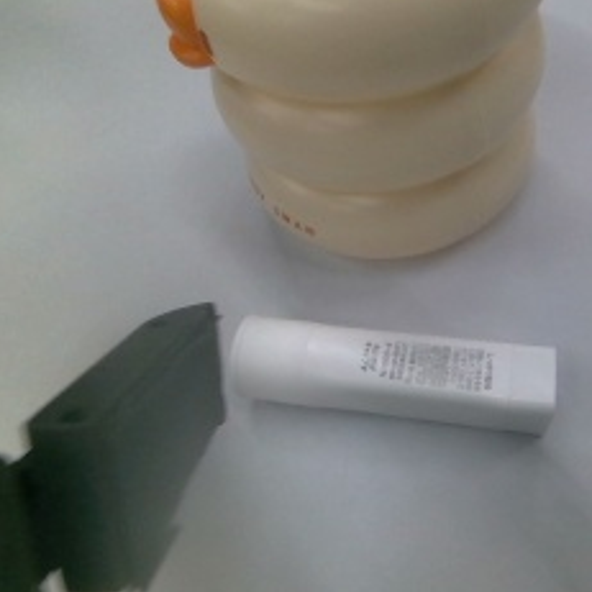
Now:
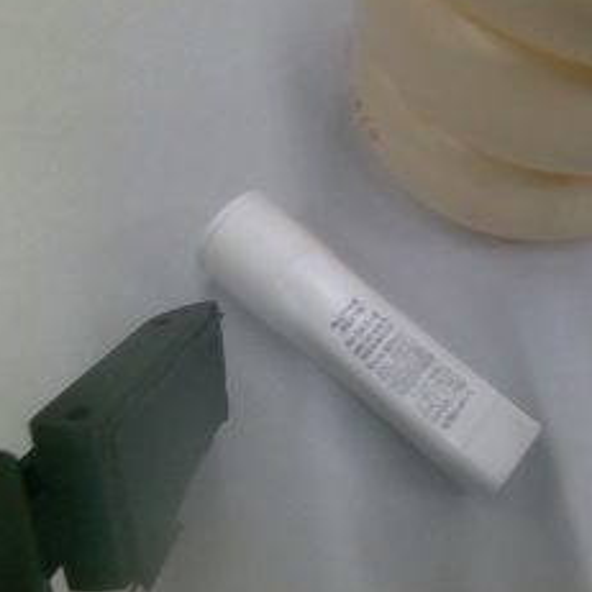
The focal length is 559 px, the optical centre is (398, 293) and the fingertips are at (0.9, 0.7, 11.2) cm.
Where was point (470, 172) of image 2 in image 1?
[391, 214]
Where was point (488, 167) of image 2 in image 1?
[401, 201]
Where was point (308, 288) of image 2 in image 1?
[330, 356]
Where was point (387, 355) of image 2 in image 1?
[415, 365]
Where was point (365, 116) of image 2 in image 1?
[296, 222]
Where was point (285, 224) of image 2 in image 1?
[284, 326]
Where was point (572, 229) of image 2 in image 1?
[488, 211]
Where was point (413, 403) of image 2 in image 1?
[455, 386]
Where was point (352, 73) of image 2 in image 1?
[268, 198]
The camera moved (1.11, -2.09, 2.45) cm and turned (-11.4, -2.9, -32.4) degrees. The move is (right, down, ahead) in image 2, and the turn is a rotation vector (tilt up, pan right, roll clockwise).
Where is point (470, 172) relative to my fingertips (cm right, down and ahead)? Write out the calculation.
Match in image 1: (391, 214)
Lens distortion: small
With the camera's turn undone = (391, 214) rotated by (11.4, 2.9, 32.4) degrees = (496, 119)
Disparity in y = 119 - 172 = -53 px
Pixels from centre = 119 - 293 = -174 px
Depth = (focal length · move down - pixels from centre · move ahead) / disparity = (559 · (-2.09) - (-174) · 2.45) / (-53) = (-1168.31 - (-426.3)) / (-53) = -742.01 / (-53) = 14.0 cm
Right of the camera = (x - centre x) · depth / focal length = (470 - 398) · 14.0 / 559 = 1.8 cm
Down from the camera = (y - centre y) · depth / focal length = (172 - 293) · 14.0 / 559 = -3.0 cm
Offset = (right, down, depth) - fingertips = (1.8, -3.0, 14.0) - (0.9, 0.7, 11.2) = (0.9, -3.7, 2.8) cm
Between the fingers? no
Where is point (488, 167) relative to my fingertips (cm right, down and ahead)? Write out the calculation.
Match in image 1: (401, 201)
Lens distortion: small
With the camera's turn undone = (401, 201) rotated by (11.4, 2.9, 32.4) degrees = (512, 112)
Disparity in y = 112 - 167 = -55 px
Pixels from centre = 112 - 293 = -181 px
Depth = (focal length · move down - pixels from centre · move ahead) / disparity = (559 · (-2.09) - (-181) · 2.45) / (-55) = (-1168.31 - (-443.45)) / (-55) = -724.86 / (-55) = 13.2 cm
Right of the camera = (x - centre x) · depth / focal length = (488 - 398) · 13.2 / 559 = 2.1 cm
Down from the camera = (y - centre y) · depth / focal length = (167 - 293) · 13.2 / 559 = -3.0 cm
Offset = (right, down, depth) - fingertips = (2.1, -3.0, 13.2) - (0.9, 0.7, 11.2) = (1.2, -3.7, 2.0) cm
Between the fingers? no
